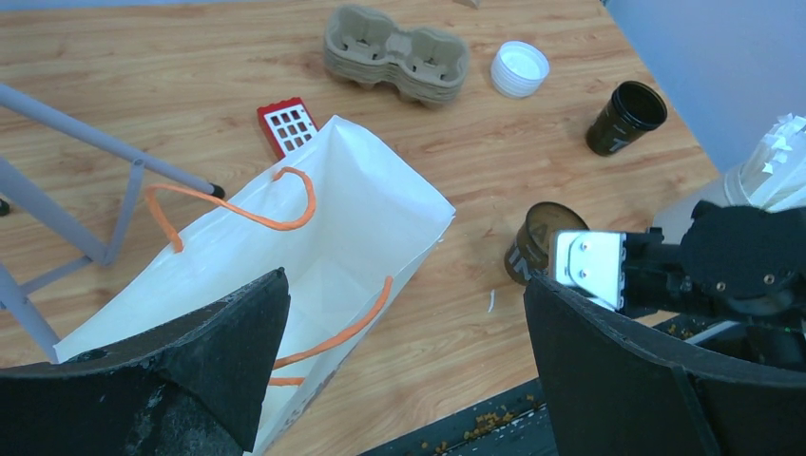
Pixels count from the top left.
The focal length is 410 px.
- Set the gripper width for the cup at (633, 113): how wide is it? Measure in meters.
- The real width of the cup at (633, 113) is roughly 0.074 meters.
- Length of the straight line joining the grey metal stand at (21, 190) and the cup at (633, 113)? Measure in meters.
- The distance separating the grey metal stand at (21, 190) and the cup at (633, 113) is roughly 0.773 meters.
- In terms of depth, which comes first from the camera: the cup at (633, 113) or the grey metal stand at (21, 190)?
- Between the cup at (633, 113) and the grey metal stand at (21, 190), the one closer to the camera is the grey metal stand.
